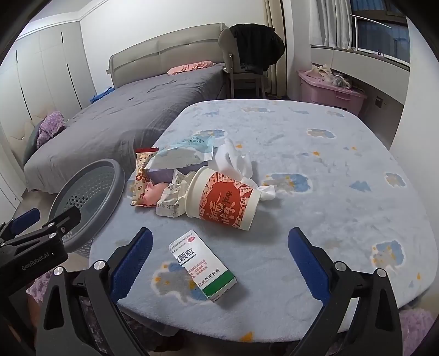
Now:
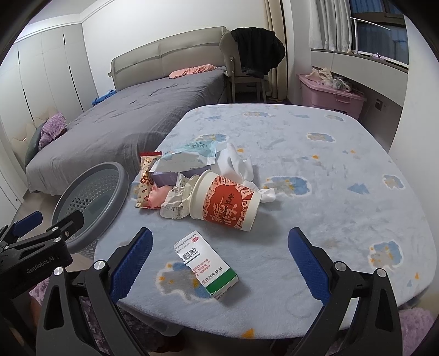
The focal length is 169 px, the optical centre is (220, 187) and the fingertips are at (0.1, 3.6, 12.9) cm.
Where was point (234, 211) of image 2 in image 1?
[232, 210]
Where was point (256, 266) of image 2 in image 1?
[255, 266]
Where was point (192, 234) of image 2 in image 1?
[188, 234]
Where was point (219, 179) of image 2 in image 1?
[216, 176]
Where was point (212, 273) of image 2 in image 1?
[209, 275]
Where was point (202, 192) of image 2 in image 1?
[198, 189]
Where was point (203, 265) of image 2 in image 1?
[200, 266]
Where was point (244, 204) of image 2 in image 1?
[243, 202]
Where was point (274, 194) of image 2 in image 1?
[274, 191]
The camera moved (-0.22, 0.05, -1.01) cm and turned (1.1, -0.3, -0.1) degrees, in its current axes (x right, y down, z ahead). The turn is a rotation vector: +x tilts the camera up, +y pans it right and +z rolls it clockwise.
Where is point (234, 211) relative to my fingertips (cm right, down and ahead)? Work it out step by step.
Same point in image 1: (232, 210)
Lens distortion: small
With the camera's turn undone = (232, 210) rotated by (-1.1, 0.3, 0.1) degrees = (233, 213)
Disparity in y = 213 - 211 = 2 px, too small to triangulate
Estimated depth ≈ 20.0 cm
Right of the camera ≈ 1.6 cm
Down from the camera ≈ 3.0 cm
From the fingertips = (right, down, depth) - fingertips = (1.6, 3.0, 20.0) - (0.1, 3.6, 12.9) = (1.5, -0.6, 7.1) cm
Between the fingers? no
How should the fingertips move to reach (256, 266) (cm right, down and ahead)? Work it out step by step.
Same point in image 1: (255, 266)
Lens distortion: small
With the camera's turn undone = (255, 266) rotated by (-1.1, 0.3, 0.1) degrees = (256, 270)
Disparity in y = 270 - 266 = 4 px, too small to triangulate
Estimated depth ≈ 19.2 cm
Right of the camera ≈ 4.6 cm
Down from the camera ≈ 9.9 cm
From the fingertips = (right, down, depth) - fingertips = (4.6, 9.9, 19.2) - (0.1, 3.6, 12.9) = (4.5, 6.3, 6.3) cm
Between the fingers? no
